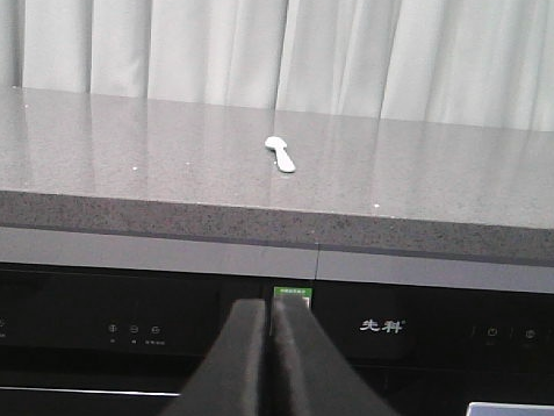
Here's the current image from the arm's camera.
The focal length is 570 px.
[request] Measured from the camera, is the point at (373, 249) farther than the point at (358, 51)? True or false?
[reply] False
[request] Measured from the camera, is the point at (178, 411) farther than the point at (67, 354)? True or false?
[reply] False
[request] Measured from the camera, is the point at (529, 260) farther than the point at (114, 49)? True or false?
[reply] False
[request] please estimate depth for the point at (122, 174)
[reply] 26.8 inches
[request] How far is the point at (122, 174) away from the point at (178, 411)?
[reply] 24.8 inches
